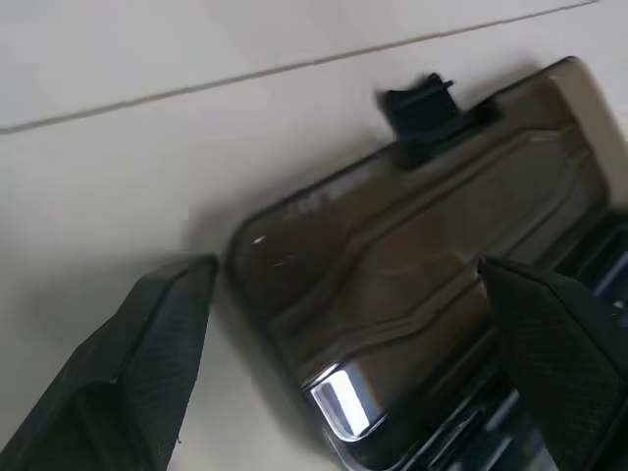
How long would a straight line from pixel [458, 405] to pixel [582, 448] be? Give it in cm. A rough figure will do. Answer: 6 cm
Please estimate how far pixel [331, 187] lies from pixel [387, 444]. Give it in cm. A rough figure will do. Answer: 8 cm
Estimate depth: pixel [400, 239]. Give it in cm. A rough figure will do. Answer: 13 cm
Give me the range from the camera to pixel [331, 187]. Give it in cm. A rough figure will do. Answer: 13 cm
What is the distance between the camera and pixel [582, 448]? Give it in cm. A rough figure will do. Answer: 6 cm
